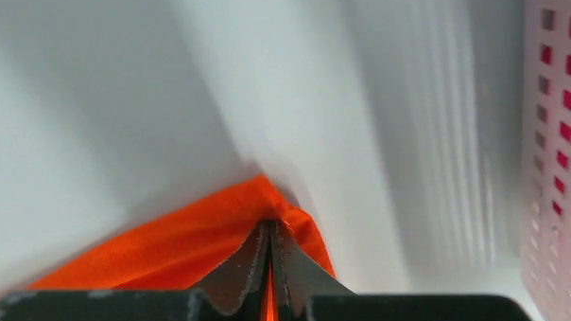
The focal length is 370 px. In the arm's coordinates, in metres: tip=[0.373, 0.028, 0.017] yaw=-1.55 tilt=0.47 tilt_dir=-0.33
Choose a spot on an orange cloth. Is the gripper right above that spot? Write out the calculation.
Orange cloth: at (166, 254)
Where the gripper would land: (269, 224)
Gap right in the image ~ -0.040 m
Gap up in the image ~ -0.005 m
Image right, in the arm's axes = (cos(yaw), sin(yaw)) = (cos(-1.55), sin(-1.55)) = (0.021, -1.000)
Image up, in the arm's axes = (-sin(yaw), cos(yaw)) = (1.000, 0.021)
Move = gap right * image right + gap up * image up = -0.040 * (0.021, -1.000) + (-0.005) * (1.000, 0.021) = (-0.006, 0.040) m
Target = tip + move = (0.373, 0.028) + (-0.006, 0.040) = (0.367, 0.068) m
Distance to move = sqrt((-0.006)**2 + 0.040**2) = 0.040 m
Lined up (within 0.02 m)? 0.040 >= 0.02, so no
